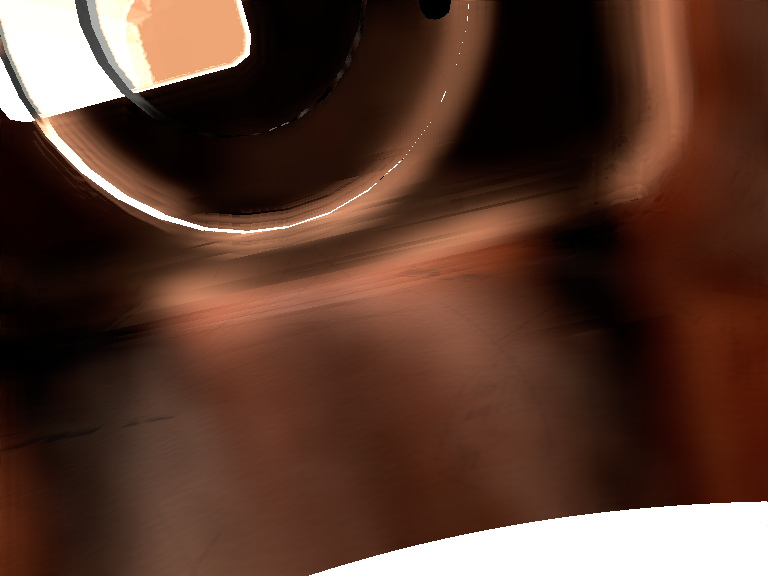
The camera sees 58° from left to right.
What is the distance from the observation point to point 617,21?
0.180 feet

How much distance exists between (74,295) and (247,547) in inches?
2.02

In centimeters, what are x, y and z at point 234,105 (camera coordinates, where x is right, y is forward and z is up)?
(-1.3, 6.1, 1.6)

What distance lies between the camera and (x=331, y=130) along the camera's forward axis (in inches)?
2.40

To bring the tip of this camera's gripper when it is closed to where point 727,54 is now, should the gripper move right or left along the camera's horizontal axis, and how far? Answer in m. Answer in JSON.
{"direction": "right", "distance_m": 0.020}

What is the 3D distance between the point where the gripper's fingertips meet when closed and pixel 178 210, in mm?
97

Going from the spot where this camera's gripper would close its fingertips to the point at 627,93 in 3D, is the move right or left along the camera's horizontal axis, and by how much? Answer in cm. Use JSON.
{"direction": "right", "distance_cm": 1.8}

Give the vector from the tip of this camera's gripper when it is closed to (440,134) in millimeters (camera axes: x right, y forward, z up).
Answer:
(4, -96, -17)

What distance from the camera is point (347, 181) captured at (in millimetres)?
62

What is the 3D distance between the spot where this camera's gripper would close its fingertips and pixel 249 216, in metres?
0.10

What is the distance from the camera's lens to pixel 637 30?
54 millimetres

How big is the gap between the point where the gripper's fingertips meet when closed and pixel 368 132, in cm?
9.7

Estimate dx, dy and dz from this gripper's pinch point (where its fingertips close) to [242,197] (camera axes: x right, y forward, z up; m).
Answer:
(-0.014, -0.093, -0.022)

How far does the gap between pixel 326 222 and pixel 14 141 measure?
0.03 metres

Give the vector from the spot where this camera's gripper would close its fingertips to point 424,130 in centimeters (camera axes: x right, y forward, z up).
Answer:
(0.2, -9.8, -1.7)

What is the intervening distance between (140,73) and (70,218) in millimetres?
16

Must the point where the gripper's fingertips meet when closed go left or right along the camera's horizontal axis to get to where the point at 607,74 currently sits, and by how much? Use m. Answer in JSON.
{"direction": "right", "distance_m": 0.017}
